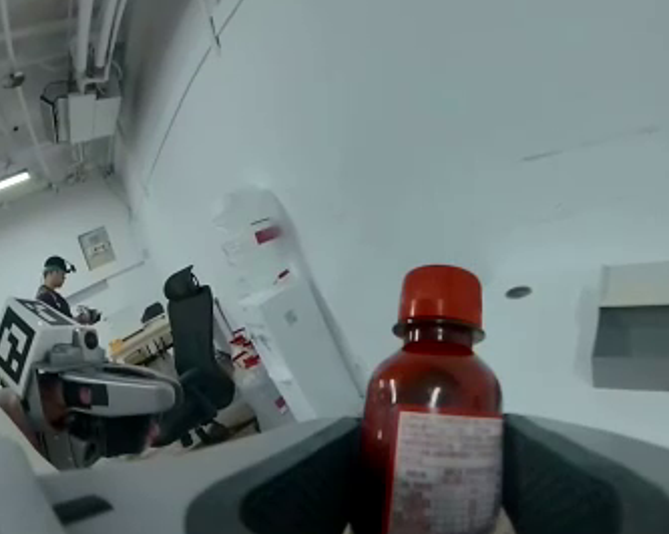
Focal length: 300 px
Locate the small bottle and estimate the distance from the camera (cm). Write "n/a" for anything that's not in the picture. Answer: [432, 442], 7.2 cm
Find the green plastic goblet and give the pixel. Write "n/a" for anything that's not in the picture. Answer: n/a
What's the z-distance of point [211, 161] from the camera, in cm? Answer: approximately 172.8 cm
